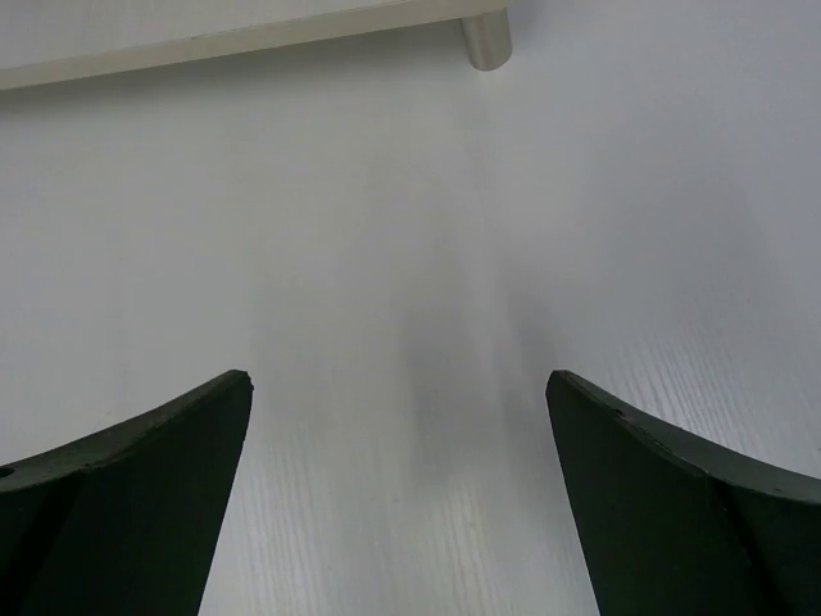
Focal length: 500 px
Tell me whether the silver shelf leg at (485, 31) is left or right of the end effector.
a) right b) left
a
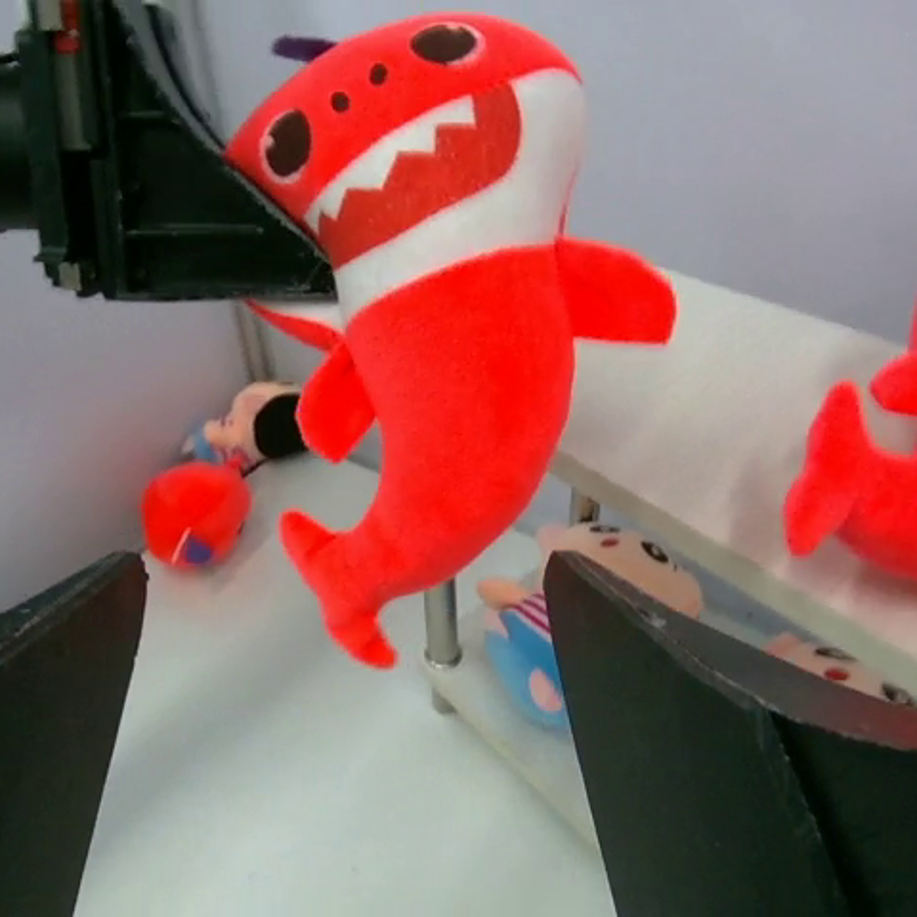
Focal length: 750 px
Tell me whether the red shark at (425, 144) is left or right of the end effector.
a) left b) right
b
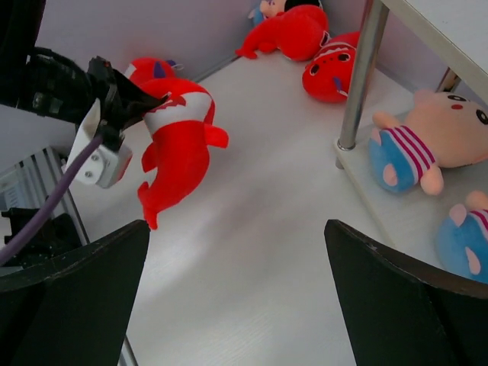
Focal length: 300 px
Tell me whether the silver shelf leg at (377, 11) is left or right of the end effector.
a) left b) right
b
